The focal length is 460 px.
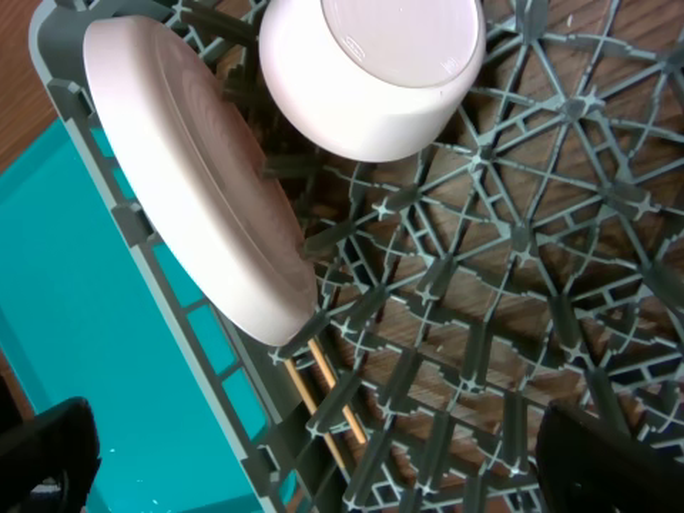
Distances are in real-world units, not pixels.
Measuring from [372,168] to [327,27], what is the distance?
133 mm

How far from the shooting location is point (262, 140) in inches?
13.27

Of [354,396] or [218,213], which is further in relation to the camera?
[354,396]

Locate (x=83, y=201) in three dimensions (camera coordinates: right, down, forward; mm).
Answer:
(-254, -54, 438)

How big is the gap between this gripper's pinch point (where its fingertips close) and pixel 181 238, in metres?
0.10

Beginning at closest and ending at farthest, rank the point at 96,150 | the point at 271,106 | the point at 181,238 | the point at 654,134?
the point at 181,238 < the point at 654,134 < the point at 96,150 < the point at 271,106

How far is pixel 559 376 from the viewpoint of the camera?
1.047 feet

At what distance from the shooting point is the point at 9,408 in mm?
551

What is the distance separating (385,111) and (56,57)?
23.9 centimetres

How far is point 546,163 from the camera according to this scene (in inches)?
11.37

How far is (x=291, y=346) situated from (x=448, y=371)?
0.12m

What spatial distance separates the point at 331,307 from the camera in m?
0.36

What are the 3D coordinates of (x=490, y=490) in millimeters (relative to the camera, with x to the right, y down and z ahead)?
(108, 170, 342)

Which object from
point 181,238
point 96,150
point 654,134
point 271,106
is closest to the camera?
point 181,238

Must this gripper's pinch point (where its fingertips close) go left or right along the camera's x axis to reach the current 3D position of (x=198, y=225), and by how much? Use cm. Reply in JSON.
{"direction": "left", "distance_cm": 4.6}

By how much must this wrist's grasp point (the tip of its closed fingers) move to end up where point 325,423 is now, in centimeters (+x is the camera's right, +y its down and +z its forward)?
(-0.5, 7.3, 20.2)

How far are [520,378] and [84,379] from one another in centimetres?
44.3

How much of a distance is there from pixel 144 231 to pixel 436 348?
226mm

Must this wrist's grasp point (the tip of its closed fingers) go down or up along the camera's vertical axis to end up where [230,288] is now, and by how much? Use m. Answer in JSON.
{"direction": "up", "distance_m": 0.022}

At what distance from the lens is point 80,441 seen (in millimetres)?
87

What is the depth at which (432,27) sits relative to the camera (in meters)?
0.22

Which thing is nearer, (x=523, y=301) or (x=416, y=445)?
(x=523, y=301)

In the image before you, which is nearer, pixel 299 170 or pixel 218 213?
pixel 218 213

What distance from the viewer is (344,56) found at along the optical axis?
0.663 feet

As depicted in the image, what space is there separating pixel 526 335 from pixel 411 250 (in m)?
0.10

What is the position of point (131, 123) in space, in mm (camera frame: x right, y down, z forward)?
(-73, -46, 156)

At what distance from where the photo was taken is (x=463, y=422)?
348 mm
